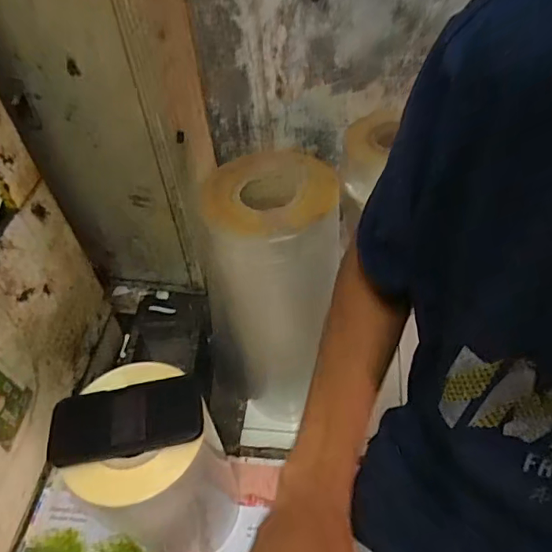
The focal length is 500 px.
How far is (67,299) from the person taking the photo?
0.891 m

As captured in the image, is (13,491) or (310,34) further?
(310,34)

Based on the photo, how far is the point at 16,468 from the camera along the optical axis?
0.778 metres

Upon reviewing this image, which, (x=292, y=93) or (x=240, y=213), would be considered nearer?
(x=240, y=213)

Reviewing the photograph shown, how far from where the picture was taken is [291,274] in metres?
0.676

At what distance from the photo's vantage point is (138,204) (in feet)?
3.520

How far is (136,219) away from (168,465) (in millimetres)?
678

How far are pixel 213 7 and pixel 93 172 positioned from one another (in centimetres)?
39.3

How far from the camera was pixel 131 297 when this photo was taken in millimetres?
1243

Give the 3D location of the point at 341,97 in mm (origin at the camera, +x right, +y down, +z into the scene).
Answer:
(143, -389, 1093)

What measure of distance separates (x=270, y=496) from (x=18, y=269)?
0.517 meters

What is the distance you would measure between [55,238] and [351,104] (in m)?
0.676

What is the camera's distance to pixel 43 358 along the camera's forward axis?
0.833m

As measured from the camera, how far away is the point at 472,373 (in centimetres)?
29.2

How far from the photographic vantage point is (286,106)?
3.725 feet

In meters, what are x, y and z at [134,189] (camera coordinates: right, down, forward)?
(-0.291, -0.179, 1.037)

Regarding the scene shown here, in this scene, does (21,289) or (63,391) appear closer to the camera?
(21,289)

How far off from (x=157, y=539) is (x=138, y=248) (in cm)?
66.2

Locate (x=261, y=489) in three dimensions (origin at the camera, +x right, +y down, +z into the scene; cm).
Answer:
(-2.3, 33.7, 79.3)

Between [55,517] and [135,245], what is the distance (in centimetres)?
58.8

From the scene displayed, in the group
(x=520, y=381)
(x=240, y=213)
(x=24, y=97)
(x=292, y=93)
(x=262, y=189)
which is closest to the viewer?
(x=520, y=381)

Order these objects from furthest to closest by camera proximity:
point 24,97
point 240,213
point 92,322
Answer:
point 92,322 → point 24,97 → point 240,213

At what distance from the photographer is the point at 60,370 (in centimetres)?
88.4
